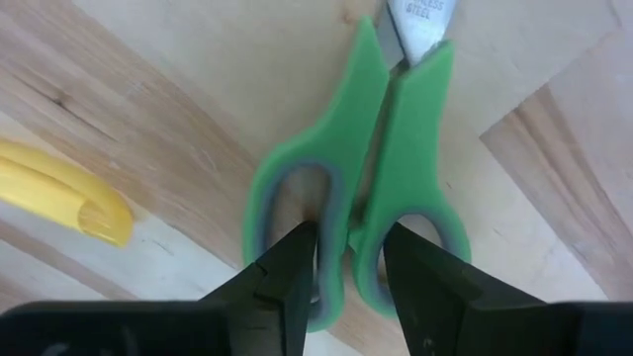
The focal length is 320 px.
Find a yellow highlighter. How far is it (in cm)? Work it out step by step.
Pixel: (46, 186)
Opposite edges: (52, 219), (74, 166)
Span in the image = √((74 − 52)² + (219 − 166)²) = 57 px
True span ≈ 1.6 cm
Depth = focal length × true span ÷ span in the image = 320 × 1.6 ÷ 57 = 9.0 cm
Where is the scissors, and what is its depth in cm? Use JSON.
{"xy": [330, 146], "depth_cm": 8.8}
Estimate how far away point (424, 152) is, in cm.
9.1
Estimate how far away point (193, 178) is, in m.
0.096
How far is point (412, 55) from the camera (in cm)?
8.1
